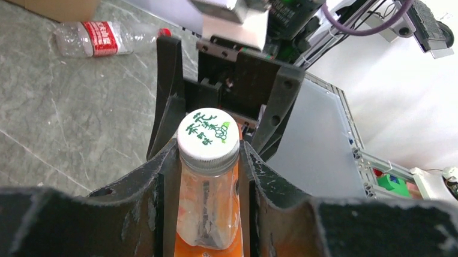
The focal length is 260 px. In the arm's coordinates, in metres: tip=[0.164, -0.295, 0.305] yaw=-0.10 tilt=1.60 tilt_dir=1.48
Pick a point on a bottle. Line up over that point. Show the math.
Bottle: at (91, 38)
Spot straight below the gripper: (115, 252)
Gap right in the image ≈ -0.142 m
Gap up in the image ≈ 0.323 m
Image right, in the arm's axes = (cos(yaw), sin(yaw)) = (cos(-0.10), sin(-0.10)) = (0.995, -0.100)
Image up, in the arm's axes = (-sin(yaw), cos(yaw)) = (0.100, 0.995)
Move = gap right * image right + gap up * image up = -0.142 * (0.995, -0.100) + 0.323 * (0.100, 0.995) = (-0.109, 0.336) m
Target = tip + move = (0.164, -0.295) + (-0.109, 0.336) = (0.055, 0.041) m
Length of the move = sqrt((-0.109)^2 + 0.336^2) = 0.353 m
Lined up before the move (within 0.02 m)? 0.353 >= 0.02, so no
